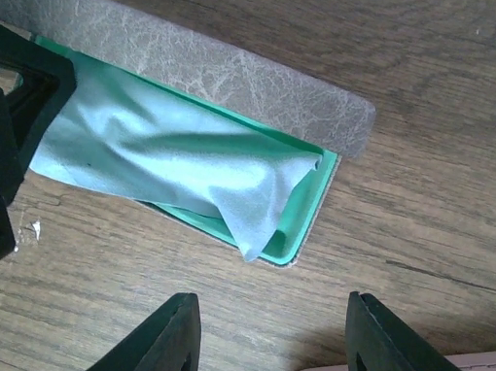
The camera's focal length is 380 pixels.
Input: What's the along-axis gap between the gripper tips and the light blue fabric cloth at x=126, y=138?
Output: 10.9 centimeters
Input: How far across, left or right, is the light blue fabric cloth at x=126, y=138 from the jaws?
Output: left 7.3 centimeters
